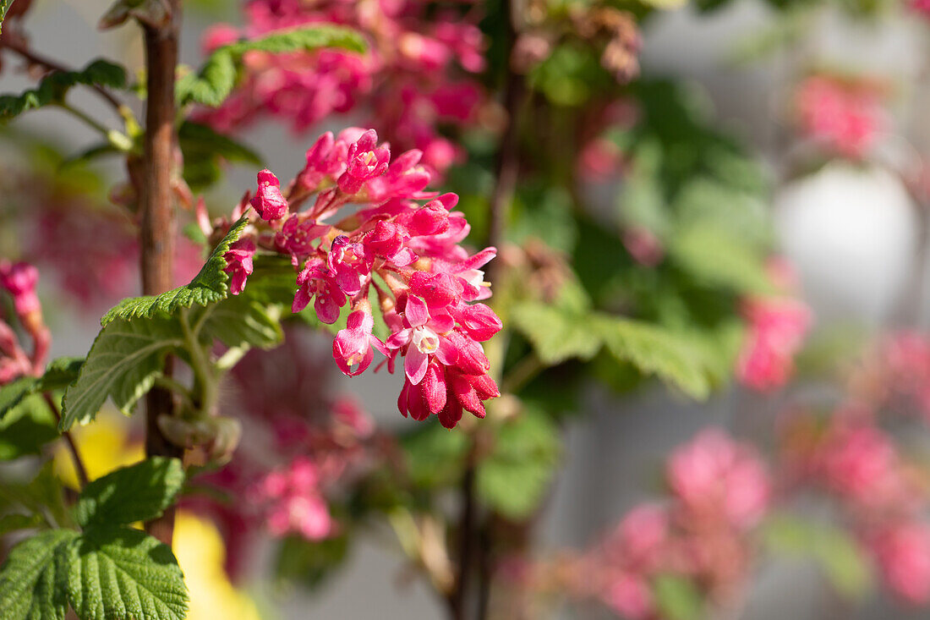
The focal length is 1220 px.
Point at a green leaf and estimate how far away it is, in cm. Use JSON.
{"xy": [273, 44], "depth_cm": 23.2}
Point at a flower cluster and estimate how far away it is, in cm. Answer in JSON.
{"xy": [380, 266], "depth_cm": 19.8}
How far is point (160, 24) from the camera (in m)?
0.22
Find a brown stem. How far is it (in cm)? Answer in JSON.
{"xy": [68, 441], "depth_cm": 23.2}
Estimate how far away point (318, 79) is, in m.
0.30
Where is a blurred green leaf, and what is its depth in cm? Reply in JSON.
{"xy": [131, 493], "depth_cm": 21.5}
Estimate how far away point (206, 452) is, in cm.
22.3
